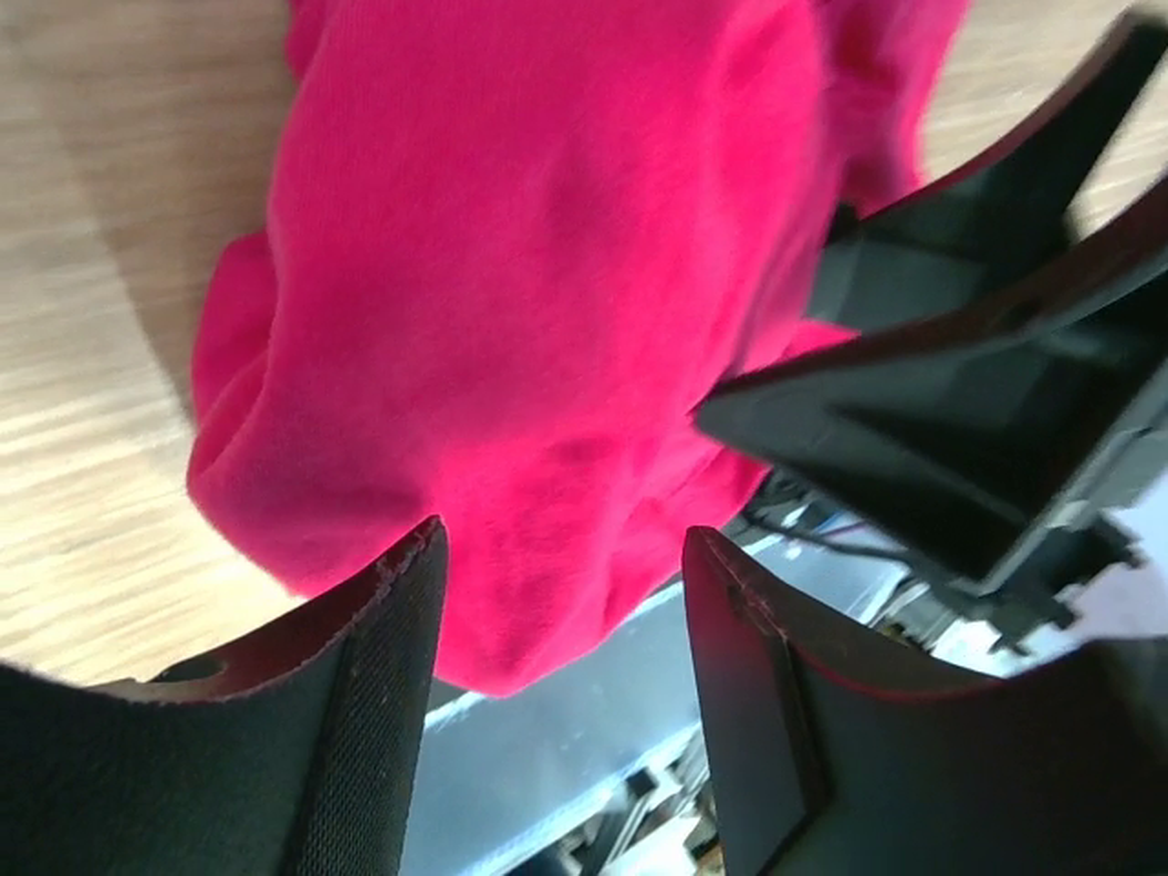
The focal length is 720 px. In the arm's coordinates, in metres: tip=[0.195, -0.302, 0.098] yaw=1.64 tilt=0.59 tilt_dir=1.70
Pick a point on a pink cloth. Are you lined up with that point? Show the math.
Pink cloth: pixel (530, 378)
Going straight down, the gripper lands at: (526, 476)
Offset right in the image ≈ 0.003 m
Offset up in the image ≈ 0.028 m
Image right, in the arm's axes = (cos(yaw), sin(yaw)) = (cos(1.64), sin(1.64)) = (-0.069, 0.998)
Image up, in the arm's axes = (-sin(yaw), cos(yaw)) = (-0.998, -0.069)
Move = offset right × image right + offset up × image up = 0.003 × (-0.069, 0.998) + 0.028 × (-0.998, -0.069) = (-0.028, 0.001) m
New position = tip + move = (0.195, -0.302) + (-0.028, 0.001) = (0.167, -0.301) m
Distance to move = √((-0.028)² + 0.001²) = 0.028 m
Lined up (within 0.02 m)? 0.028 ≥ 0.02, so no
